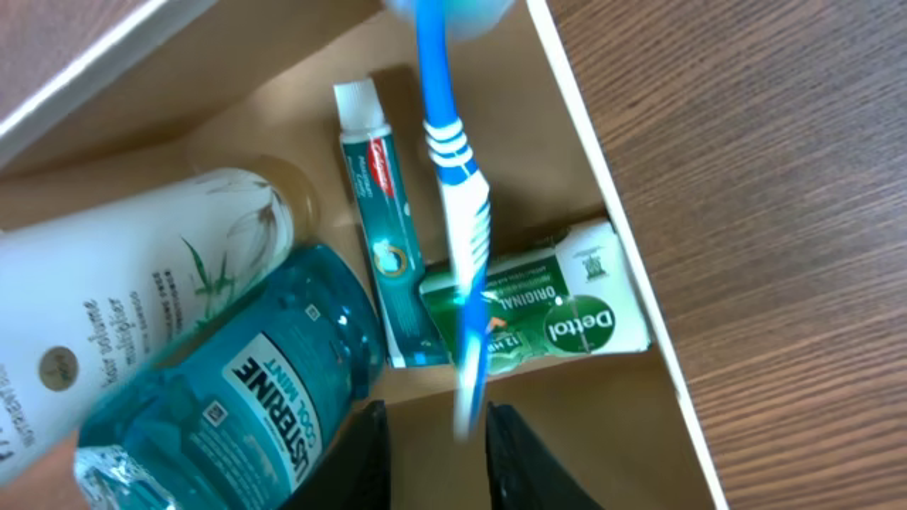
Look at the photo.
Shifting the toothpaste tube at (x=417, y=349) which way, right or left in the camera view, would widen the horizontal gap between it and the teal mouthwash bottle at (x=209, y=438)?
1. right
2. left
1. right

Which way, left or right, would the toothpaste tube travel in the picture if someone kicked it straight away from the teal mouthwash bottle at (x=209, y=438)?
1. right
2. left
1. right

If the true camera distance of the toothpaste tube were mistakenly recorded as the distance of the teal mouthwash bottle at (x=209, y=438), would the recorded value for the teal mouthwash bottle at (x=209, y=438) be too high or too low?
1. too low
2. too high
2. too high

